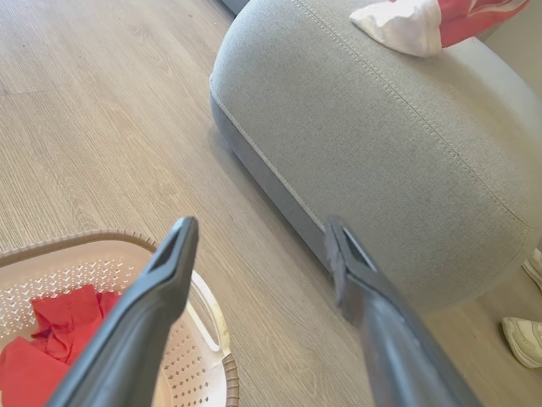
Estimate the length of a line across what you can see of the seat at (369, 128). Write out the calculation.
Real size ≈ 57.1 cm
Edges: (231, 24), (532, 250)
Apparent size = √((532 − 231)² + (250 − 24)²) = 376 px
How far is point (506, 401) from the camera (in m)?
0.672
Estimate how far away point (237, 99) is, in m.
0.570
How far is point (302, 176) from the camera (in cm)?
52.9
